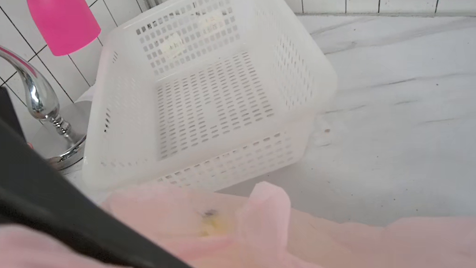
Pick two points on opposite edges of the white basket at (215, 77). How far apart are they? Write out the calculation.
Real size ≈ 26.8 cm
Edges: (88, 131), (318, 48)
Size in pixels = sqrt((318 - 88)^2 + (131 - 48)^2) = 245 px
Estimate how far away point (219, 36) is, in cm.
55.7
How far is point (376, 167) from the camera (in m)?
0.34
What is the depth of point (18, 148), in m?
0.08
